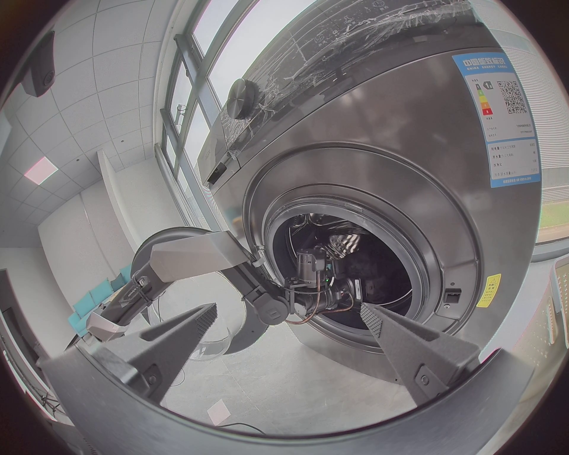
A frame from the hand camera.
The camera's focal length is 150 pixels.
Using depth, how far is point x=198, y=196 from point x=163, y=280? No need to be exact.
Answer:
244 centimetres
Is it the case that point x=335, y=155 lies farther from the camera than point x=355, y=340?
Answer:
Nope
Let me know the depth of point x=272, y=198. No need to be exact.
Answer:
26 centimetres
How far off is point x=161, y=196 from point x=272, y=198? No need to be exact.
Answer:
381 centimetres
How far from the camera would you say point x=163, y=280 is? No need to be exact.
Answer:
21 centimetres
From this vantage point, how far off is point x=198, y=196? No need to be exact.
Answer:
226 centimetres
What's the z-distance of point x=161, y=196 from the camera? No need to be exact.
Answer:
283 centimetres
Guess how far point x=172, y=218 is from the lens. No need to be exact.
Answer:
294 centimetres
